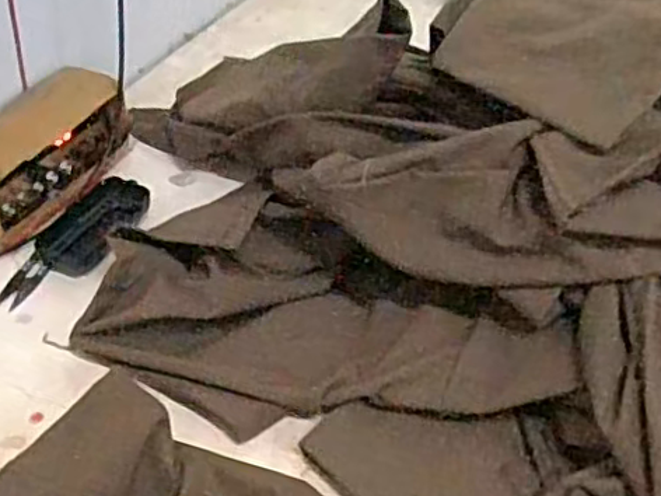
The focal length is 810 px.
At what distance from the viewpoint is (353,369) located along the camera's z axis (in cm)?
54.1

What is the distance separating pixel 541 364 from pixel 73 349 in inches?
11.93

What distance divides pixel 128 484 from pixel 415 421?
0.175 m

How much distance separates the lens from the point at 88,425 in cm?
46.0

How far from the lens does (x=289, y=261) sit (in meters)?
0.592

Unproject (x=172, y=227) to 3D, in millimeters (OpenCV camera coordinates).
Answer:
(-117, -15, 587)

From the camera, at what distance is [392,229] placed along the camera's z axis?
21.38 inches

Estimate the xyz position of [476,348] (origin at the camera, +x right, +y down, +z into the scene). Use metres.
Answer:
(0.086, 0.061, 0.535)

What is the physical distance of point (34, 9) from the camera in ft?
2.219

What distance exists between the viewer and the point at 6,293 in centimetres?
59.7

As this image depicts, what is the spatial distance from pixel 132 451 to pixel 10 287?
208 mm

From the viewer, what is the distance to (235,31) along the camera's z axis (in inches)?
37.68

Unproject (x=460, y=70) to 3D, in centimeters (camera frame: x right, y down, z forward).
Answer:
(8.1, -11.7, 55.6)

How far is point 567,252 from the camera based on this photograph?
50.9 centimetres

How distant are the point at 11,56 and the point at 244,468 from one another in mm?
418

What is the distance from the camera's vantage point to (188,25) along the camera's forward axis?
92.3cm
